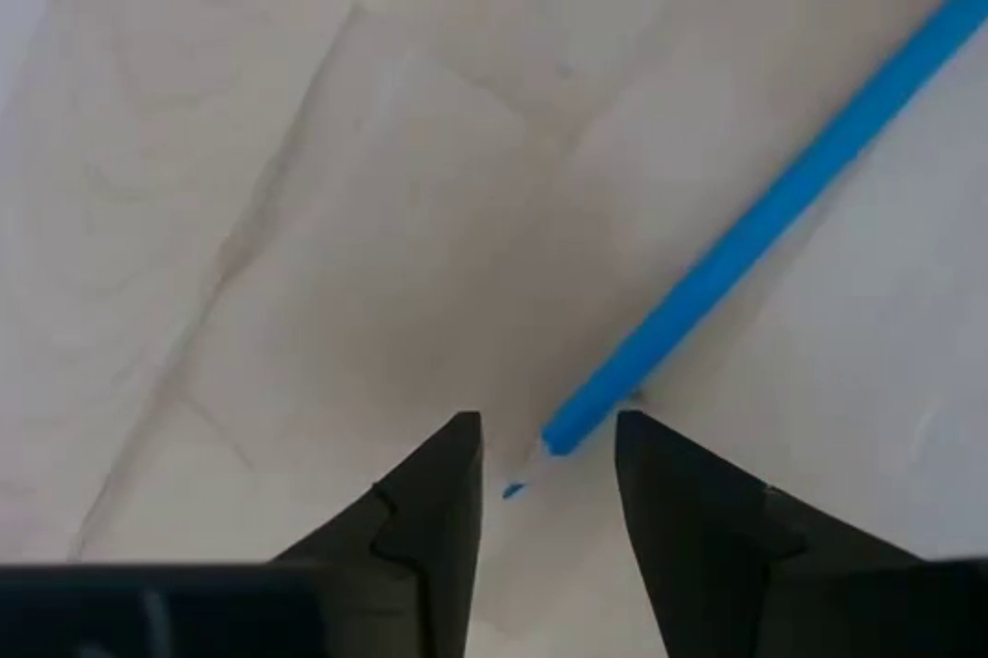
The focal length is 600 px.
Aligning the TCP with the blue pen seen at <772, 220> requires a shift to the right.
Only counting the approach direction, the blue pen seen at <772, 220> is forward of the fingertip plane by 0.6 in.
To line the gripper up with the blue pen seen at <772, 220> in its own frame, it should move 1.6 in right and 1.5 in up.
